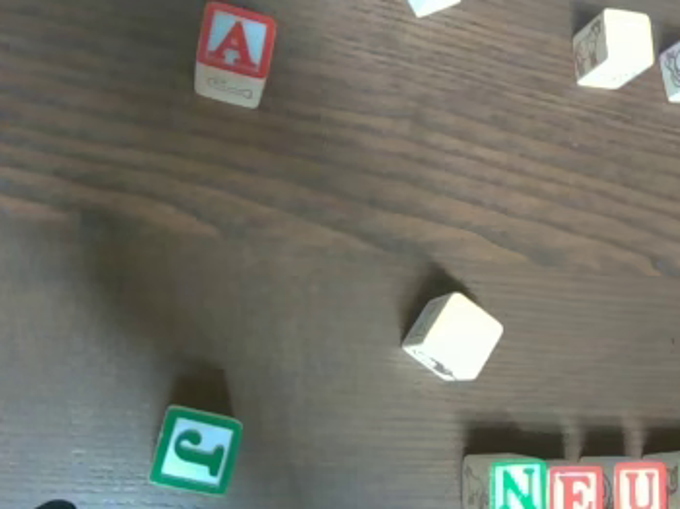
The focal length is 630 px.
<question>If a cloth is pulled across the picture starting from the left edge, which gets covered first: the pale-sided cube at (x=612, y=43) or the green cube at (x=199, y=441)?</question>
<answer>The green cube.</answer>
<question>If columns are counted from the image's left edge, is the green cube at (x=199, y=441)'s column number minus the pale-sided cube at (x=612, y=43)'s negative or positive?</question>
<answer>Negative.</answer>
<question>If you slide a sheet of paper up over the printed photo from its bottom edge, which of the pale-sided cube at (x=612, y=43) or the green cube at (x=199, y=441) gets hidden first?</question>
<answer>The green cube.</answer>
